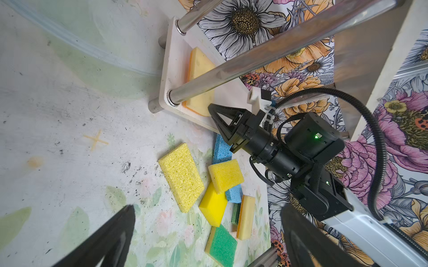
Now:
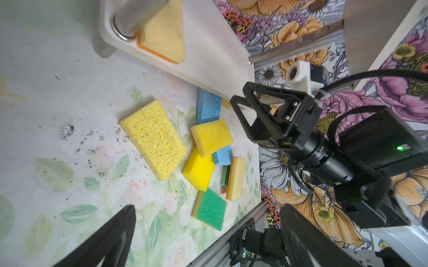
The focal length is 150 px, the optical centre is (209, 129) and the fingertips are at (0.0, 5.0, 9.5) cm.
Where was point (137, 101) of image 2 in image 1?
[171, 144]
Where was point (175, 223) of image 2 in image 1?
[190, 256]
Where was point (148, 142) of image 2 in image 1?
[176, 178]
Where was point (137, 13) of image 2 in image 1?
[187, 92]
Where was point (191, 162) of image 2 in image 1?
[208, 198]
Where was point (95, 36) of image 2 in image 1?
[149, 99]
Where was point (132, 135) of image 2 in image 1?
[167, 171]
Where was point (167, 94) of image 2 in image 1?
[191, 138]
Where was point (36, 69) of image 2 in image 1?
[116, 124]
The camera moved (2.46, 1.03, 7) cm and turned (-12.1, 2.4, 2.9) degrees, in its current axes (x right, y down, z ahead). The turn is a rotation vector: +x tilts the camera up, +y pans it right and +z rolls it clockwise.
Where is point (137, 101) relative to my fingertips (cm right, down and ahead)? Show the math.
In image 1: (171, 144)
Lens distortion: small
Without the rotation = (171, 144) rotated by (12.1, -2.4, -2.9) degrees = (164, 114)
Shift in x = 164 - 137 = 27 px
Pixels from centre = 164 - 209 = -45 px
Depth = (focal length × move right - pixels from centre × move ahead) / shift = (150 × 2.46 - (-45) × 7) / 27 = (369 - (-315)) / 27 = 684 / 27 = 25.3 cm
Right of the camera ≈ -12.0 cm
Down from the camera ≈ -4.3 cm
Offset = (right, down, depth) - fingertips = (-12.0, -4.3, 25.3) - (0.0, 5.0, 9.5) = (-12.0, -9.3, 15.8) cm
If I closed now, would that point be between the fingertips? no
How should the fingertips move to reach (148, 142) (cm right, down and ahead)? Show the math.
In image 1: (176, 178)
Lens distortion: small
Without the rotation = (176, 178) rotated by (12.1, -2.4, -2.9) degrees = (173, 147)
Shift in x = 173 - 148 = 25 px
Pixels from centre = 173 - 209 = -36 px
Depth = (focal length × move right - pixels from centre × move ahead) / shift = (150 × 2.46 - (-36) × 7) / 25 = (369 - (-252)) / 25 = 621 / 25 = 24.8 cm
Right of the camera = (x - centre x) × depth / focal length = (148 - 209) × 24.8 / 150 = -10.1 cm
Down from the camera = (y - centre y) × depth / focal length = (142 - 129) × 24.8 / 150 = 2.1 cm
Offset = (right, down, depth) - fingertips = (-10.1, 2.1, 24.8) - (0.0, 5.0, 9.5) = (-10.1, -2.9, 15.3) cm
If I closed now, would that point be between the fingertips? no
